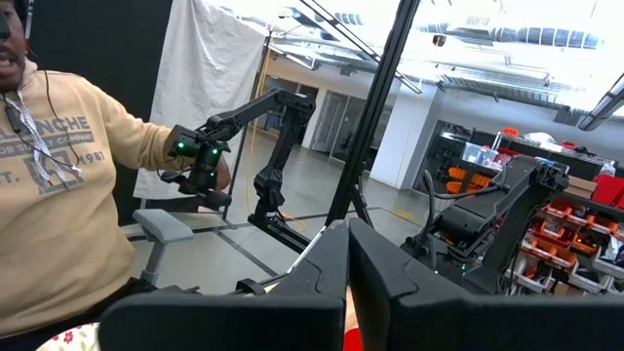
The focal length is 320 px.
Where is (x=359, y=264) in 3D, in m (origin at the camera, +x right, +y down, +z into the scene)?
(0.012, 0.023, 0.083)

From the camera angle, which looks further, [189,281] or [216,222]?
[216,222]

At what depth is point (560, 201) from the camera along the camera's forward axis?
2.149 m

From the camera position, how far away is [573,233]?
6.725 feet

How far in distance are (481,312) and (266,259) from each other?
2.819 m

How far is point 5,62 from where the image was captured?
1.544 ft

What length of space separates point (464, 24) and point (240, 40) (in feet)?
8.705

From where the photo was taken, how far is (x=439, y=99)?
5.411 meters

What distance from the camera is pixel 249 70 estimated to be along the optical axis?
291.1cm

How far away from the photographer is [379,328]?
0.225 ft

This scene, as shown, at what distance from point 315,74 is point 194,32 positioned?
317.0cm

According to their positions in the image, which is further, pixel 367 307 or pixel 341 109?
pixel 341 109

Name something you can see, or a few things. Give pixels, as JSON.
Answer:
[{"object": "tan hoodie", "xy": [58, 195]}]

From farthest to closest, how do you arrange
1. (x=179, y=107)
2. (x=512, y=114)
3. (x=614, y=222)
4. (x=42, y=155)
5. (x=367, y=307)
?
(x=512, y=114)
(x=179, y=107)
(x=614, y=222)
(x=42, y=155)
(x=367, y=307)

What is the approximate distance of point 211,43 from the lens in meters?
2.555

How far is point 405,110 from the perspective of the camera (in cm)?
557.1

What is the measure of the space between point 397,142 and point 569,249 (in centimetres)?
373.9

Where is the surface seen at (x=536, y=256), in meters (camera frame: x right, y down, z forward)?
(1.535, 0.542, 2.136)
